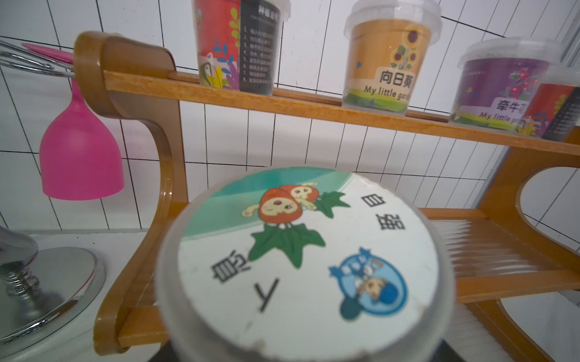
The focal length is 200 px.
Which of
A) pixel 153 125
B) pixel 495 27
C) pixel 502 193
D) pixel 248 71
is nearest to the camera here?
pixel 248 71

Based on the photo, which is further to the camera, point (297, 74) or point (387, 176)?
point (387, 176)

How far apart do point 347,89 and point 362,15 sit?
0.046 metres

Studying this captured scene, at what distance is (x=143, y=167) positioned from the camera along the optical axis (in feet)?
1.257

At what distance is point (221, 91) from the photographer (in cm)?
11.4

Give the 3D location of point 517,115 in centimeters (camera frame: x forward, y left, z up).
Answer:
(17.8, -19.0, 5.5)

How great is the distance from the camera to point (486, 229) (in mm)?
311

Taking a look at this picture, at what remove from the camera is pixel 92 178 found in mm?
277

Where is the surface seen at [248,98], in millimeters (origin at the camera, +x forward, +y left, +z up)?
(118, 30, 45)

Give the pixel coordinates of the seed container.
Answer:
[301,260]

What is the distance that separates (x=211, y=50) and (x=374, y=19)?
0.111 meters

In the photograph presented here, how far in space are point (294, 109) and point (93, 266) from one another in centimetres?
39.0

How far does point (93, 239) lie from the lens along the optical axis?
0.362 metres

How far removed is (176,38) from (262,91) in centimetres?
29.2

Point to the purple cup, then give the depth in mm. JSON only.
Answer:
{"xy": [499, 85], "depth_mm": 174}

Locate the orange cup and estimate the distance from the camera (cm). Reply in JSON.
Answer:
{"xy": [388, 59], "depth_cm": 14.3}

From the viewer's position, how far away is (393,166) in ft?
1.711

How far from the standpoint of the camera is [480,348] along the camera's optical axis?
311 millimetres

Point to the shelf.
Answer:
[283, 97]

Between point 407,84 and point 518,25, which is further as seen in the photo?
point 518,25

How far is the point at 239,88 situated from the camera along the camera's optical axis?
0.139 meters
